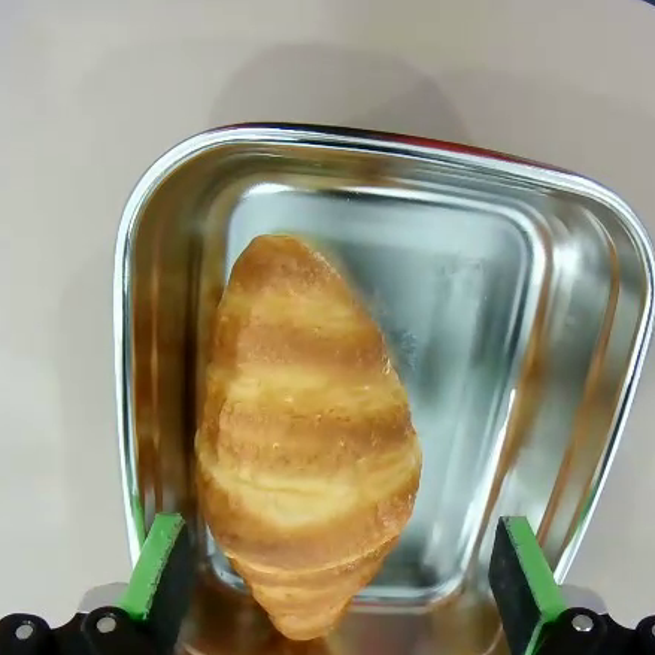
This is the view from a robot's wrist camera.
<question>Depth of the steel tray from the viewer in m?</question>
<answer>Looks like 0.134 m.</answer>
<question>Not the length, the width: how wide is the golden croissant in m?</question>
<answer>About 0.063 m across.</answer>
<question>How far is the golden croissant at x=305, y=454 from the steel tray at x=602, y=357 in m?</question>
<answer>Estimated: 0.083 m.</answer>
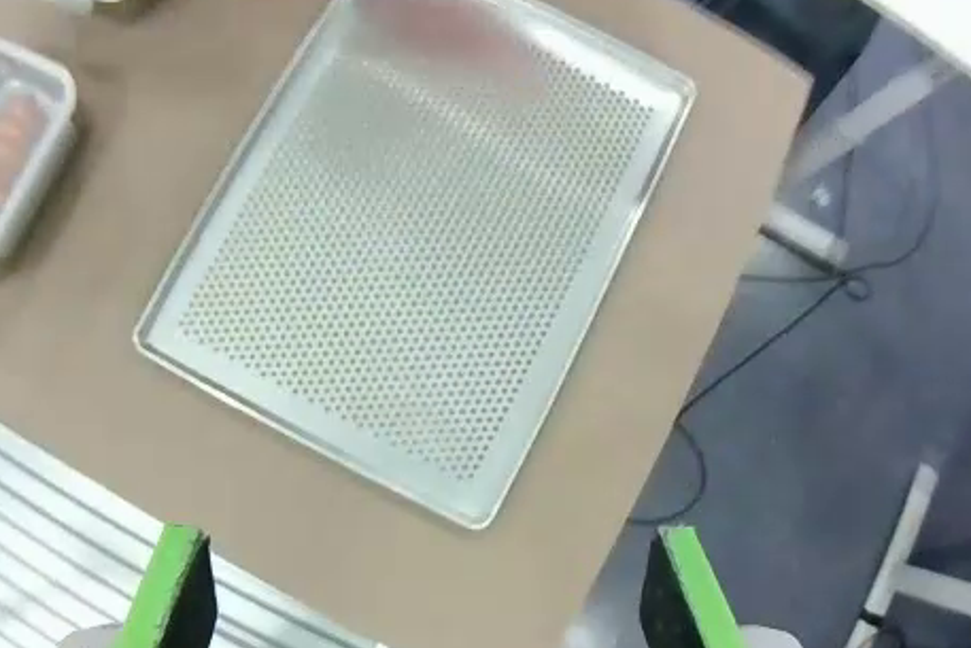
<question>Depth of the tray from the viewer in m?</question>
<answer>Looks like 0.597 m.</answer>
<question>Not the length, the width: how wide is the tray in m?</question>
<answer>About 0.310 m across.</answer>
